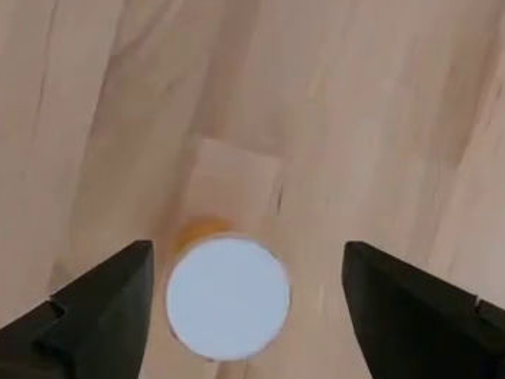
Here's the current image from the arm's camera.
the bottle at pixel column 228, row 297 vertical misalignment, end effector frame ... down 4.1 centimeters
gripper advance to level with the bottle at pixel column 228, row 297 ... 4.4 centimeters
